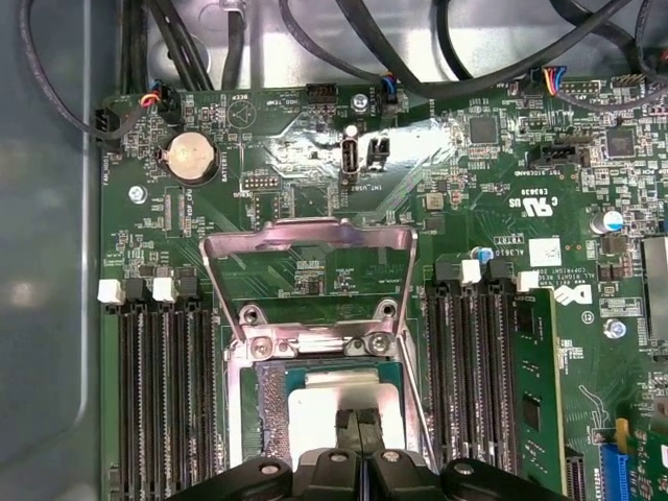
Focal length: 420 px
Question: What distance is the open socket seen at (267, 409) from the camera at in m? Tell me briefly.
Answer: In camera coordinates, the open socket seen at (267, 409) has a depth of 0.165 metres.

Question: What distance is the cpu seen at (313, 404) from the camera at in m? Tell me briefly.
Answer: In camera coordinates, the cpu seen at (313, 404) has a depth of 0.160 metres.

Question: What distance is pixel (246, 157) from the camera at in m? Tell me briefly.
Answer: In camera coordinates, pixel (246, 157) has a depth of 0.175 metres.

